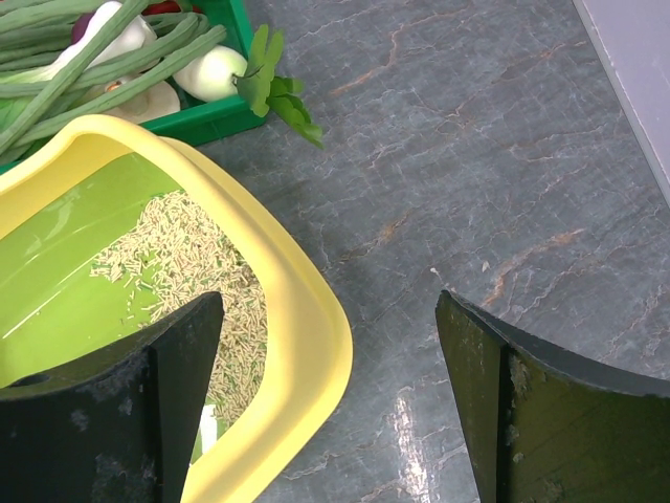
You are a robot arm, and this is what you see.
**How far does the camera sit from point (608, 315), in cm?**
36.1 centimetres.

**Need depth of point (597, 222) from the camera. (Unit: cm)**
38.6 centimetres.

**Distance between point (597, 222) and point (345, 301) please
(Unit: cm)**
25.1 centimetres.

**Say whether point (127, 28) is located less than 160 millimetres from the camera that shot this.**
No.

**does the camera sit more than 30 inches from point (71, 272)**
No.

